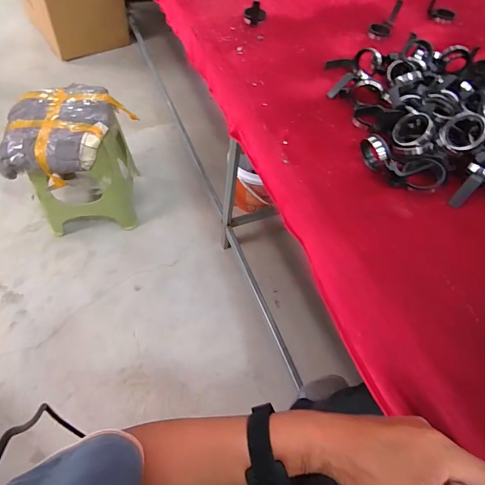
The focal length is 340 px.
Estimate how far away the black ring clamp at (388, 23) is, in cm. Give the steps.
Endpoints: (368, 33), (403, 1)
Physical span ≈ 13.2 cm
Apparent span = √((403 − 368)² + (33 − 1)²) = 47 px
Distance from the camera = focal length × physical span / apparent span = 340 × 13.2 / 47 = 95.5 cm
